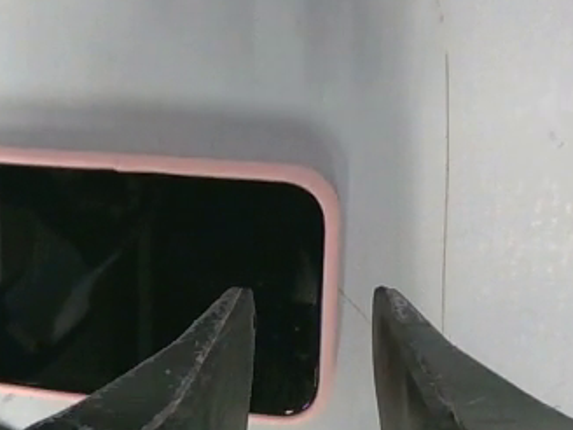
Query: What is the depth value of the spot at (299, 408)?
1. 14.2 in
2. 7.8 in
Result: 2
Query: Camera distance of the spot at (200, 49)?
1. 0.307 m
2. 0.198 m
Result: 2
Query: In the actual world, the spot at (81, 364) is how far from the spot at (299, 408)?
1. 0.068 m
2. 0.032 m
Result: 1
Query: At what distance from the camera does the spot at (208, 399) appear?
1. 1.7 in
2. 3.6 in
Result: 2
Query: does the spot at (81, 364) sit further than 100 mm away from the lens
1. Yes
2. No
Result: 1
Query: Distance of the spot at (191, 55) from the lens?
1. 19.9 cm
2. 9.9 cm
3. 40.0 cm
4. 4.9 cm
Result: 1
